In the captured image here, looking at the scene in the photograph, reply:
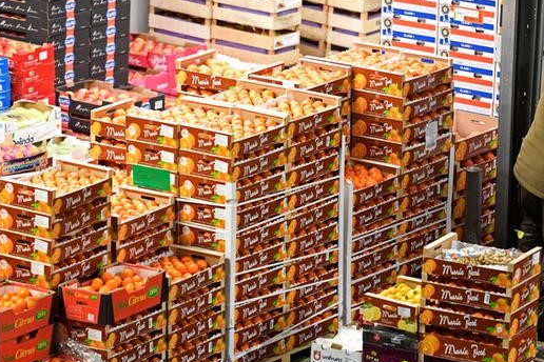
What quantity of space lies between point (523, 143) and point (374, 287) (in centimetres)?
163

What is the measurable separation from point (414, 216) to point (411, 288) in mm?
2259

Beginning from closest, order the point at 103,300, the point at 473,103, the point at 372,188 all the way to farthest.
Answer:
the point at 103,300 → the point at 372,188 → the point at 473,103

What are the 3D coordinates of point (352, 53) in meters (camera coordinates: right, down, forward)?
(0.65, -1.03, 12.82)

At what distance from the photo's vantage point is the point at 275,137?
11048mm

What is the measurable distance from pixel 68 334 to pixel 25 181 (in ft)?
3.31

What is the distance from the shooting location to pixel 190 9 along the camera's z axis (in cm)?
1679

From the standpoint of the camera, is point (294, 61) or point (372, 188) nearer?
point (372, 188)

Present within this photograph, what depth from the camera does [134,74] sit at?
16.6m

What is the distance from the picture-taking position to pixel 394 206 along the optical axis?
40.5 ft

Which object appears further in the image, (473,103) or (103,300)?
(473,103)

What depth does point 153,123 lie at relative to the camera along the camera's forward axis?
35.9 ft

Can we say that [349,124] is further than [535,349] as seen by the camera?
Yes

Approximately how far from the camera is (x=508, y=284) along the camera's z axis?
9667 mm

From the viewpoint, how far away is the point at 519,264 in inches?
384

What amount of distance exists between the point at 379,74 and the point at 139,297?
300cm

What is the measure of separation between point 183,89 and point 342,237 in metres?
1.80

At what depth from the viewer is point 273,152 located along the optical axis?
11062 millimetres

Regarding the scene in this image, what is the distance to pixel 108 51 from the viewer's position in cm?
1577

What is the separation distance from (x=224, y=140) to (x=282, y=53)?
6.00 m

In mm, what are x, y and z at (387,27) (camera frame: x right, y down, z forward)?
(1110, -1475, 15275)

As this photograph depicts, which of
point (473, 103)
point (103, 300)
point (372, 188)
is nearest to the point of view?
point (103, 300)

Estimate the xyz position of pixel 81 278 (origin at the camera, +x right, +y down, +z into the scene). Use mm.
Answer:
(-1229, 630, 10275)
